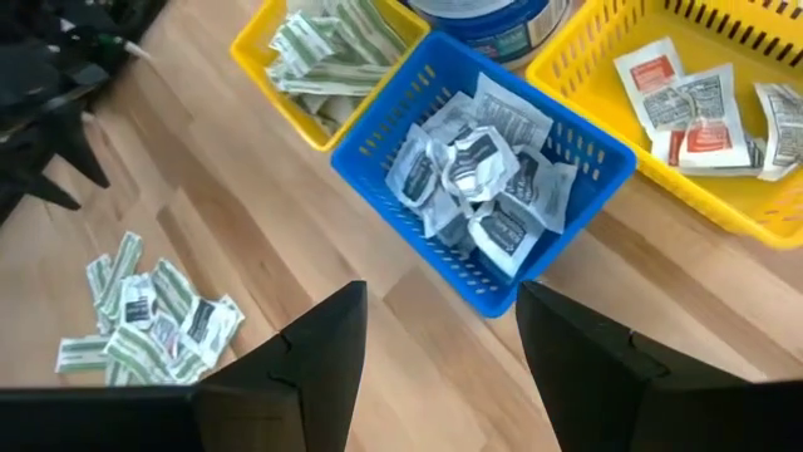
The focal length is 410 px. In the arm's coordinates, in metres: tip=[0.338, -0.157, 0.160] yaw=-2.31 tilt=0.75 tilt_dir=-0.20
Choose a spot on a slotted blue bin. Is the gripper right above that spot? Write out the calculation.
Slotted blue bin: at (439, 73)
Spot straight below the gripper: (540, 318)
Error right in the picture ≈ -0.049 m
Error up in the picture ≈ 0.165 m
Picture right, in the arm's axes = (cos(yaw), sin(yaw)) = (cos(-2.31), sin(-2.31)) = (-0.674, -0.739)
Picture up, in the arm's axes = (-sin(yaw), cos(yaw)) = (0.739, -0.674)
Move = error right × picture right + error up × picture up = -0.049 × (-0.674, -0.739) + 0.165 × (0.739, -0.674) = (0.155, -0.075) m
Target = tip + move = (0.338, -0.157) + (0.155, -0.075) = (0.493, -0.232) m
Distance to move = √(0.155² + (-0.075)²) = 0.172 m
Lined up (within 0.02 m)? 0.172 ≥ 0.02, so no
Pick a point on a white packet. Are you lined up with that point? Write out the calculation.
White packet: at (506, 112)
Spot straight below the gripper: (540, 318)
Error right in the picture ≈ -0.004 m
Error up in the picture ≈ 0.122 m
Picture right, in the arm's axes = (cos(yaw), sin(yaw)) = (cos(-2.31), sin(-2.31)) = (-0.674, -0.739)
Picture up, in the arm's axes = (-sin(yaw), cos(yaw)) = (0.739, -0.674)
Move = error right × picture right + error up × picture up = -0.004 × (-0.674, -0.739) + 0.122 × (0.739, -0.674) = (0.093, -0.079) m
Target = tip + move = (0.338, -0.157) + (0.093, -0.079) = (0.431, -0.236) m
Distance to move = √(0.093² + (-0.079)²) = 0.122 m
Lined up (within 0.02 m)? 0.122 ≥ 0.02, so no
